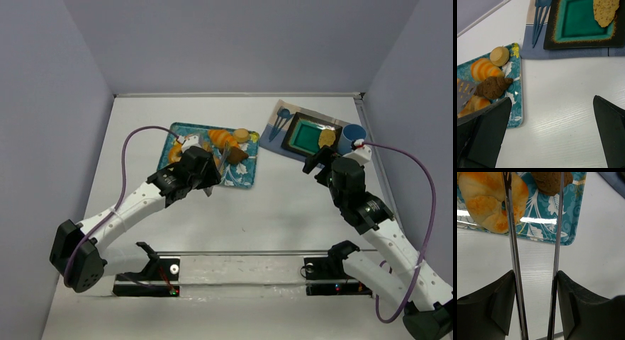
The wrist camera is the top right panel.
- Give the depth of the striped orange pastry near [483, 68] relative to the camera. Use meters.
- approx. 0.454 m
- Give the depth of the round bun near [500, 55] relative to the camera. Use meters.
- approx. 0.444 m
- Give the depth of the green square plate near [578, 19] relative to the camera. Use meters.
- approx. 0.388 m
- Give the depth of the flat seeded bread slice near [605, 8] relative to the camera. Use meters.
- approx. 0.340 m
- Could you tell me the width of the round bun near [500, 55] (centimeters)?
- approx. 6.3 cm
